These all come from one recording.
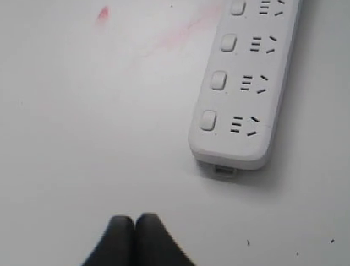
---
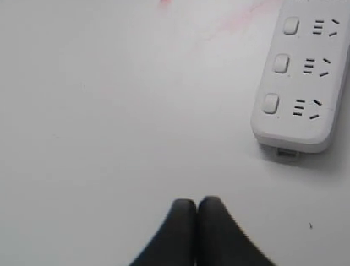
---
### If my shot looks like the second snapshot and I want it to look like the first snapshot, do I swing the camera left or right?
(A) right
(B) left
A

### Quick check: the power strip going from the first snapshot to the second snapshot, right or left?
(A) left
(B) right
B

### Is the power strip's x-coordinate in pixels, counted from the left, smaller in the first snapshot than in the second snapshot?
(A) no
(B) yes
B

